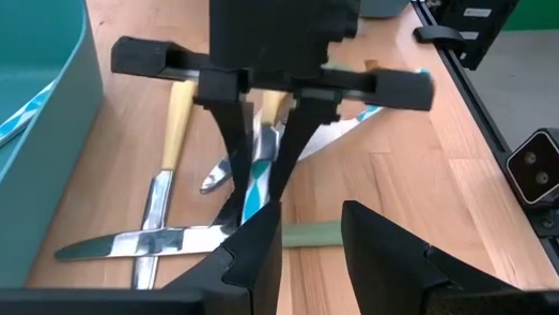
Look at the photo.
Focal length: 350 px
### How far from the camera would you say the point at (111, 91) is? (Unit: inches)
About 13 in

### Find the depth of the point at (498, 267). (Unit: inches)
About 9 in

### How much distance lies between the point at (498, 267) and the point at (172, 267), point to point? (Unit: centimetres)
About 22 cm

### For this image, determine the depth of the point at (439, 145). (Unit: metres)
About 0.31 m

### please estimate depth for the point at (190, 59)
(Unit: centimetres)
About 21 cm

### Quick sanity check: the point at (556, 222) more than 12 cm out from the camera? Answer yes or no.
Yes

